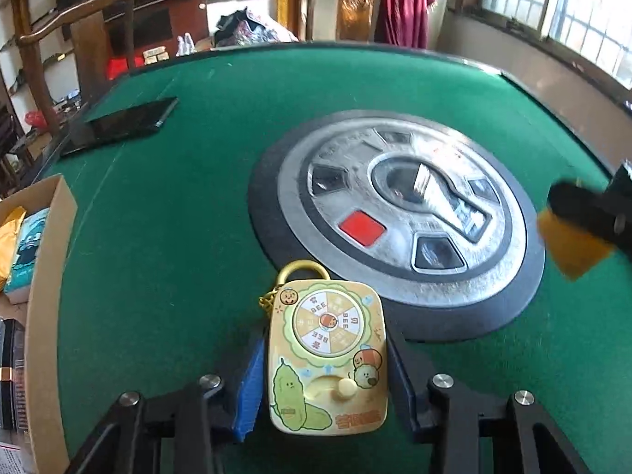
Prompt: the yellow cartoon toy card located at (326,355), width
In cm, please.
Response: 4 centimetres

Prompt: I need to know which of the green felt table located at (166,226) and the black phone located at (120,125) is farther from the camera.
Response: The black phone

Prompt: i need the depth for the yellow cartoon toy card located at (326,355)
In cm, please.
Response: 10 centimetres

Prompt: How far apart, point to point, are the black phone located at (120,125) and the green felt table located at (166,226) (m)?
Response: 0.19 metres

